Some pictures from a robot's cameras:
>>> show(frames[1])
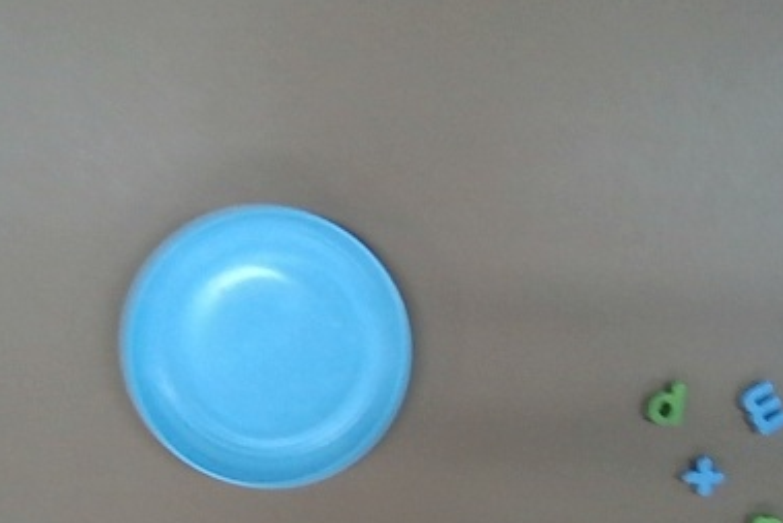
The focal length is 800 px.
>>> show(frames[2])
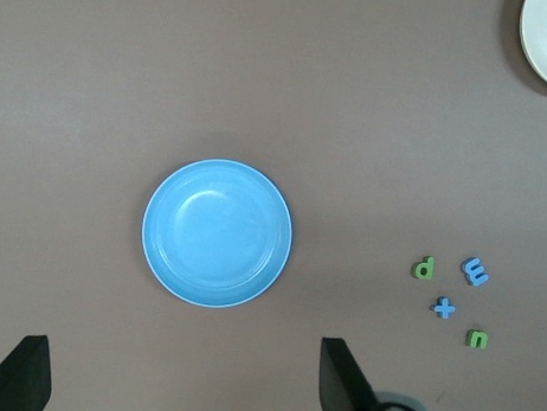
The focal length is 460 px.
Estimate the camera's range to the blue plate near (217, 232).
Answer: 25.0 inches.
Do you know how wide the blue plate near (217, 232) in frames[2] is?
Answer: roughly 7.9 inches
